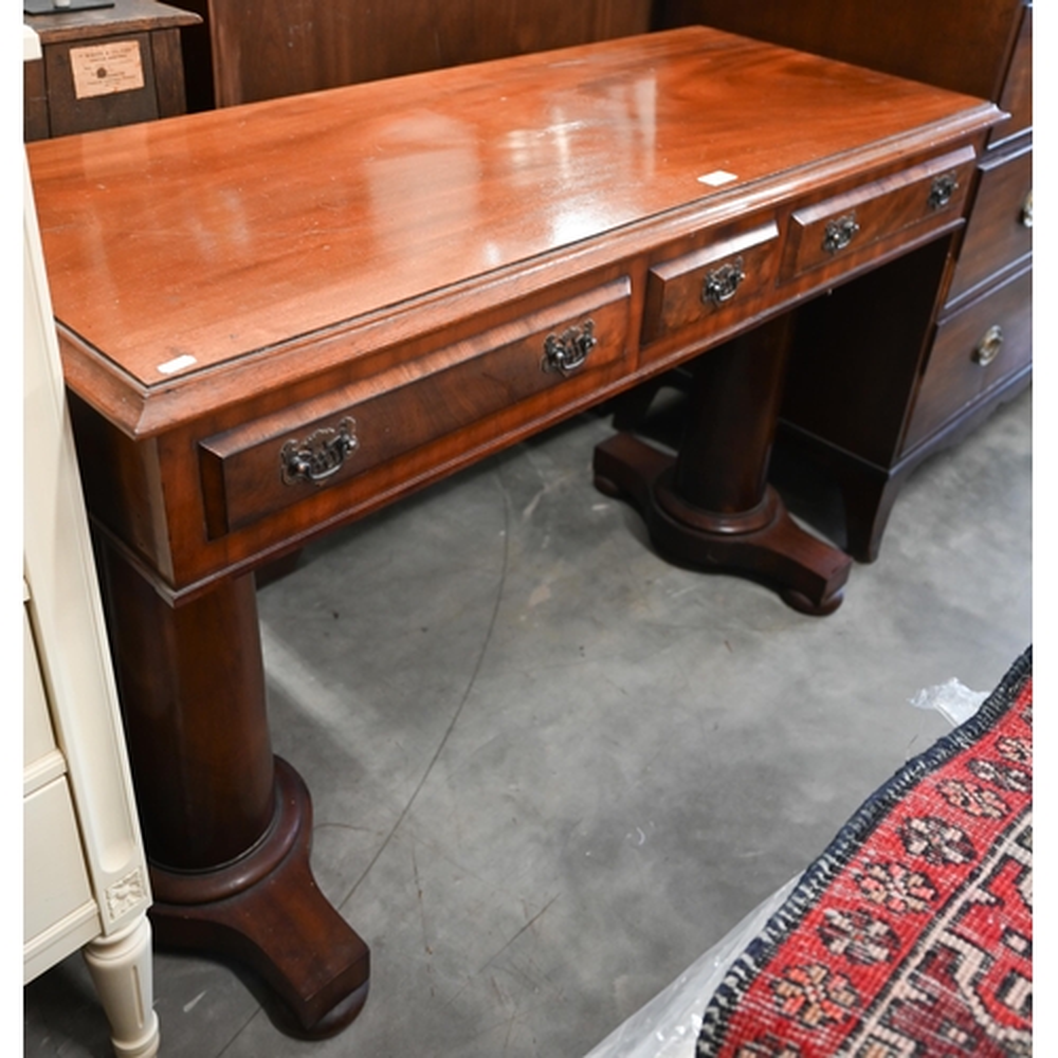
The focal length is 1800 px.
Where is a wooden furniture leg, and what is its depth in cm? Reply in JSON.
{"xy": [223, 798], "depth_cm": 208.3}
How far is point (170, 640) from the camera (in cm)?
194.0
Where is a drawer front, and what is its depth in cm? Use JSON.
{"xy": [411, 405], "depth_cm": 179.6}
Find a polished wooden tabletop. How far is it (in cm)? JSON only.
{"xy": [426, 180], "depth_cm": 202.6}
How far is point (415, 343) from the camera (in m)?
1.78
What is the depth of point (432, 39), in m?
2.58
